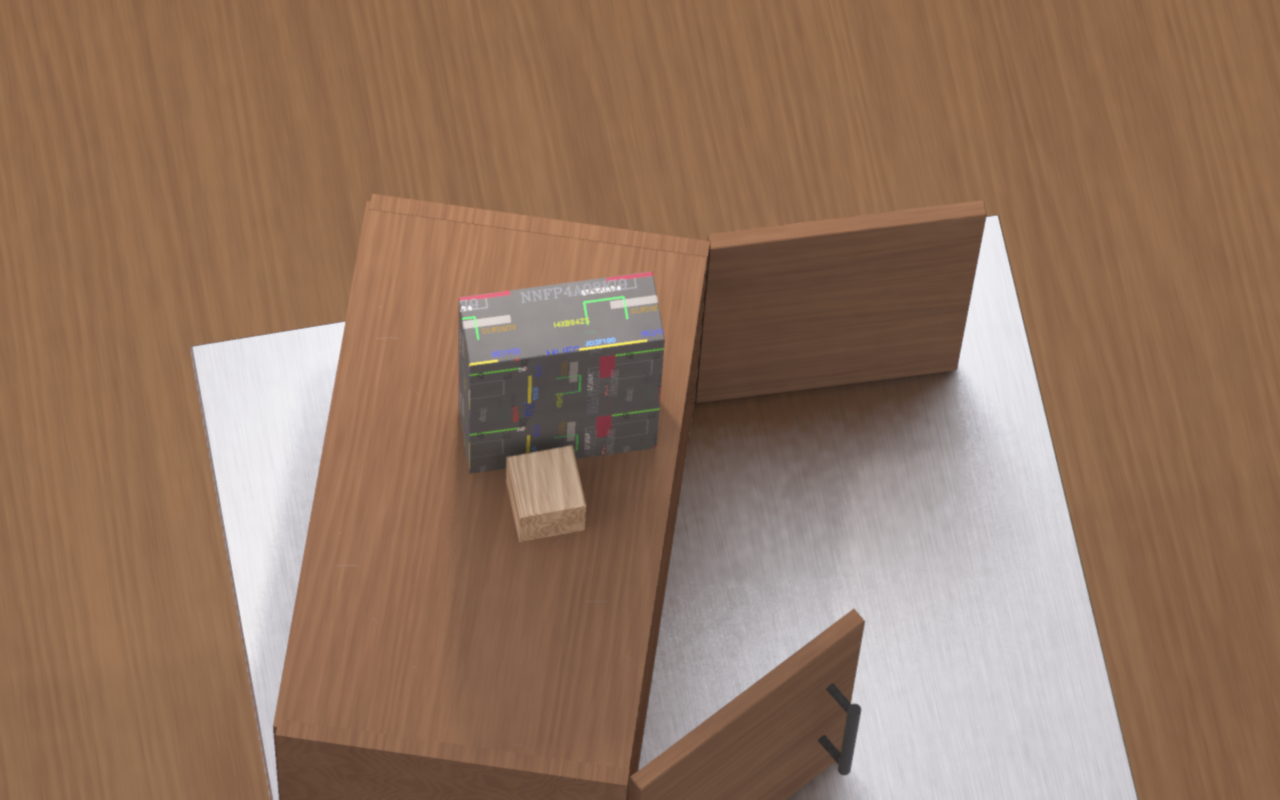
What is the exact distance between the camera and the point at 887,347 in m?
4.96

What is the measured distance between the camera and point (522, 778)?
4.56 metres

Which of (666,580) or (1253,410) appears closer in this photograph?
(666,580)

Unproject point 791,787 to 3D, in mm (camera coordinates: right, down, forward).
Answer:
(125, 319, 4847)

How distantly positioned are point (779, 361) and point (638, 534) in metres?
0.38

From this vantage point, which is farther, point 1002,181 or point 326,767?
point 1002,181

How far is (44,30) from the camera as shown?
6002mm

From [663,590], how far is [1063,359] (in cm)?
106.2

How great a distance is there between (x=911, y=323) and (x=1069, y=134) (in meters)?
1.11

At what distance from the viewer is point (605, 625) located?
15.066 ft

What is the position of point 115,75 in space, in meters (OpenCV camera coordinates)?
(-0.534, -0.330, 5.984)

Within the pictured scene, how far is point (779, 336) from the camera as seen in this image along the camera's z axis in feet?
16.09

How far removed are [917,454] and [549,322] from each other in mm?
622

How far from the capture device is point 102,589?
226.71 inches

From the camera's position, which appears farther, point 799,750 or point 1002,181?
point 1002,181

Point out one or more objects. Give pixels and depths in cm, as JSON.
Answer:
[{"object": "cube", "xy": [545, 493], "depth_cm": 457.9}]

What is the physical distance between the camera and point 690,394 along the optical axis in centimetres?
497.5

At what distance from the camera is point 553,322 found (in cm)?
446.5
